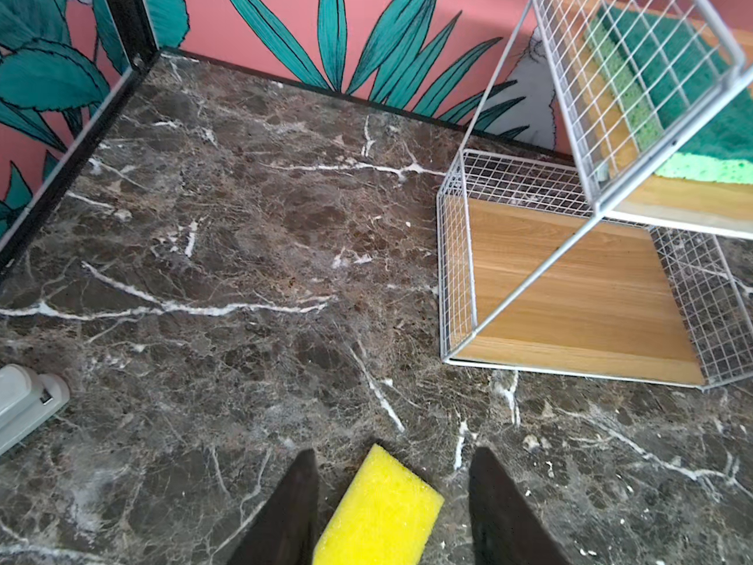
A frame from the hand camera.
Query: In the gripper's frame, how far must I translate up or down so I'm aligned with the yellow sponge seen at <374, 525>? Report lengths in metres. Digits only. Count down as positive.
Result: 0.22
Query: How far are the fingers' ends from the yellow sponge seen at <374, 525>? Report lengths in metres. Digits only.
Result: 0.25
